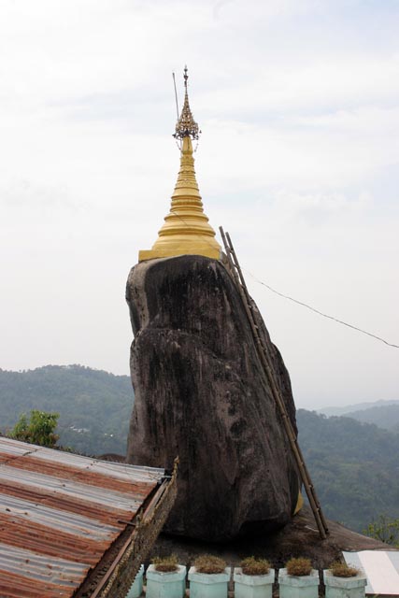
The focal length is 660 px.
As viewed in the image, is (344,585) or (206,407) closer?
(344,585)

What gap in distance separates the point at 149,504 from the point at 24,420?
55.1 feet

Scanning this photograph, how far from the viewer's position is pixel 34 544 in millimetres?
5676

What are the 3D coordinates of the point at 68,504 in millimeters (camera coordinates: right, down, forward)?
(-1360, 2133, 6840)

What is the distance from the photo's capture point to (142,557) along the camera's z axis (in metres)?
6.63

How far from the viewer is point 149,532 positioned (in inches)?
268

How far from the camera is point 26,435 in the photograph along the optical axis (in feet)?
67.8

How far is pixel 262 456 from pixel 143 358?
3.22 m

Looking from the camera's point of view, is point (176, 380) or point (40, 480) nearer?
point (40, 480)

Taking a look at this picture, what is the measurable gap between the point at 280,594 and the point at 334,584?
0.93m

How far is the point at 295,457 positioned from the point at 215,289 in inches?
168

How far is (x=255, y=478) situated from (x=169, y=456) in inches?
71.1

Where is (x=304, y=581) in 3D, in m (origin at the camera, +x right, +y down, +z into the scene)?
(1.76, 4.75, 11.06)

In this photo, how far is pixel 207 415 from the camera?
525 inches

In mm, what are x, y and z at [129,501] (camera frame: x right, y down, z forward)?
(-787, 2272, 7387)

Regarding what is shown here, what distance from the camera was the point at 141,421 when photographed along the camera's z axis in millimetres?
13922

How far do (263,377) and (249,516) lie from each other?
314 centimetres

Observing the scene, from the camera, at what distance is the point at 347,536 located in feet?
47.2

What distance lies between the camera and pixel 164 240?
614 inches

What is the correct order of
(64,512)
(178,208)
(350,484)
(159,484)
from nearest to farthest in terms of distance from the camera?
(64,512)
(159,484)
(178,208)
(350,484)

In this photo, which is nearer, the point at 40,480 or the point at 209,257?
the point at 40,480

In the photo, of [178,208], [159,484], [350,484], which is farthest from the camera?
[350,484]

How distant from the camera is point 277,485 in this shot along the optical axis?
13.4 meters
